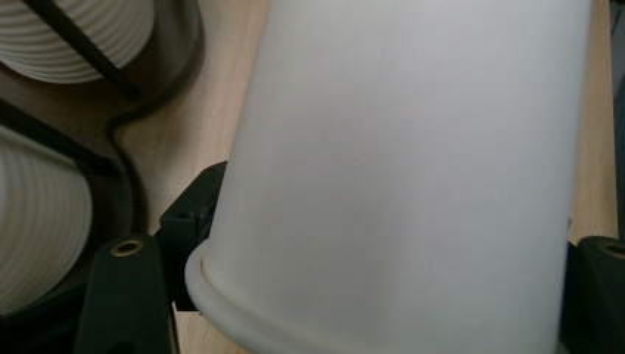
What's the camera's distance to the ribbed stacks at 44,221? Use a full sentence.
Along the camera's viewing axis, the ribbed stacks at 44,221 is 11.0 cm out.
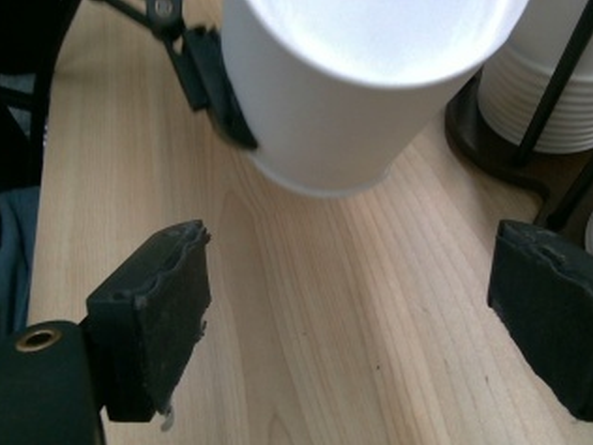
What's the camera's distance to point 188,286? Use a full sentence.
Along the camera's viewing axis, point 188,286 is 8.3 cm out.
